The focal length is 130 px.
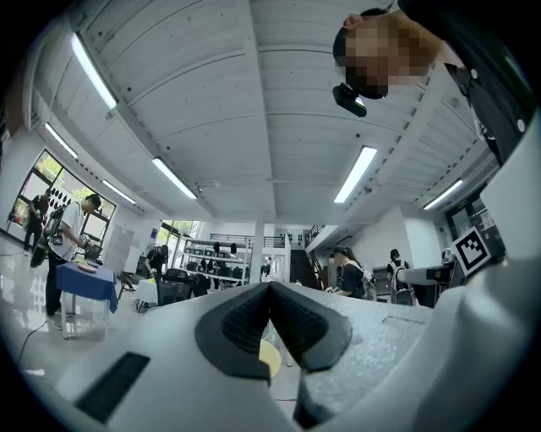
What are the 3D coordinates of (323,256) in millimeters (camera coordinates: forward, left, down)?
(6542, -2891, 2193)

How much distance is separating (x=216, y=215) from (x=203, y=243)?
98.6cm

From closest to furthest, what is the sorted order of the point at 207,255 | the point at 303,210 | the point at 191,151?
the point at 191,151
the point at 207,255
the point at 303,210

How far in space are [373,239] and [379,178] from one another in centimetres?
257.2

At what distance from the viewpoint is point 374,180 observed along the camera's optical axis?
206.6 centimetres

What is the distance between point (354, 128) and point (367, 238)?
3985 millimetres

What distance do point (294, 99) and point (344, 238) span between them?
4.94 metres

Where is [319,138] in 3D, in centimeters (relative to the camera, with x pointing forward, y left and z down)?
(155.0, -67.3, -108.6)

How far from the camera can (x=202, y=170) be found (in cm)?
224.2

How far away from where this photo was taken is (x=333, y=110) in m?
1.17

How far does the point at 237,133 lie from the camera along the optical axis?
1.56m

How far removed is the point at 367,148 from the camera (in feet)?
3.79

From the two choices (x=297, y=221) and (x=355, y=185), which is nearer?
(x=355, y=185)

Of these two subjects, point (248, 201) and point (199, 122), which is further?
point (248, 201)

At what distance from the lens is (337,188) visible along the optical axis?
8.077 feet

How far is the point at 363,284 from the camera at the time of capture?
1.13m

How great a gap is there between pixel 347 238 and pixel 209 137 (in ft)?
17.67

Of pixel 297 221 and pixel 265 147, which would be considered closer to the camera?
pixel 265 147

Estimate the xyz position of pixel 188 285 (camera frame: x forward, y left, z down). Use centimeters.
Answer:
(145.0, 112.7, 95.8)

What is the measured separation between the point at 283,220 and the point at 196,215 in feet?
9.35

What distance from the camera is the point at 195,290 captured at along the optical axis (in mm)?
1463

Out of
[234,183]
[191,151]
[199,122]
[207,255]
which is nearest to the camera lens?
[199,122]

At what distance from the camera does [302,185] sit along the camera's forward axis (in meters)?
2.50
